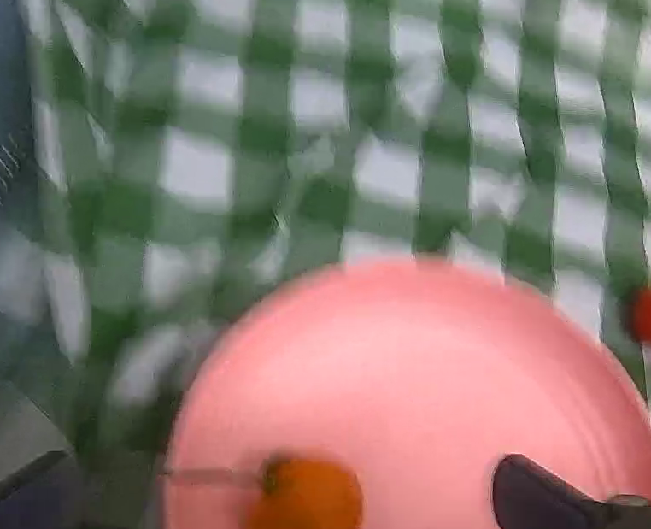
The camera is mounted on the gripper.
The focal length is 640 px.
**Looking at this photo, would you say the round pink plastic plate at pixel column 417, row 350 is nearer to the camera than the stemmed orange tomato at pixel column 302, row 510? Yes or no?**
no

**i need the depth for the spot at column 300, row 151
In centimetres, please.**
31.1 centimeters

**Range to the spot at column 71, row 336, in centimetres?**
20.2 centimeters

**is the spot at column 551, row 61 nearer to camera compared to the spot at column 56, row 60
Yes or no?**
no

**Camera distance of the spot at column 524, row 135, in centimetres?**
35.8 centimeters

